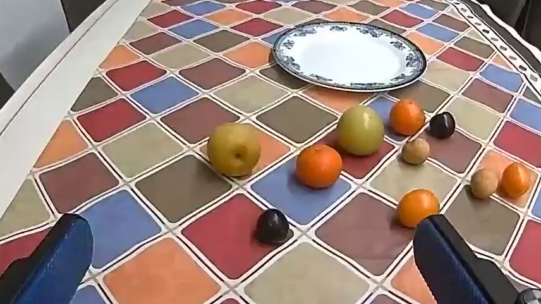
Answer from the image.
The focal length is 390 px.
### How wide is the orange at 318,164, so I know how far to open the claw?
4.0 centimeters

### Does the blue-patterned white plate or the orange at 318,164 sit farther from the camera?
the blue-patterned white plate

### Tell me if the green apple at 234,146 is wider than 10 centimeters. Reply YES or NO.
NO

